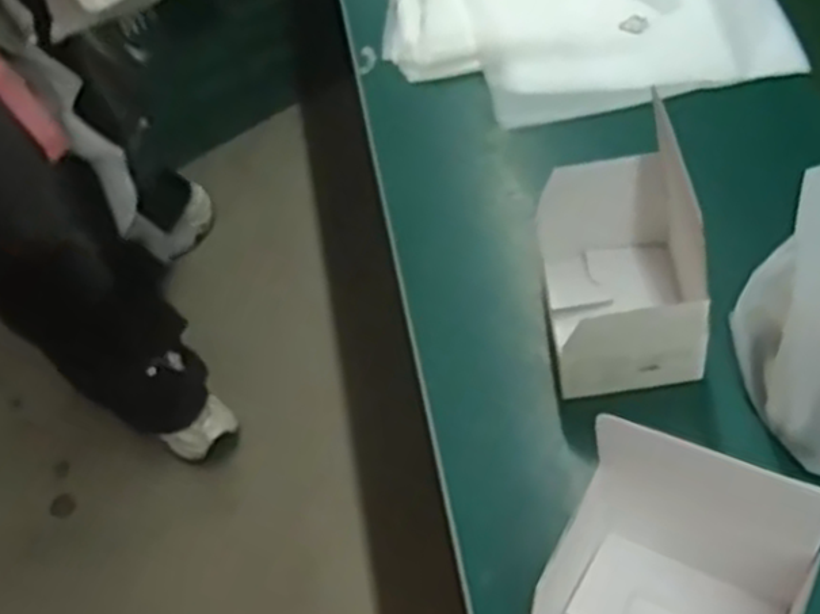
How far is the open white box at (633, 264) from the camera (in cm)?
79.9
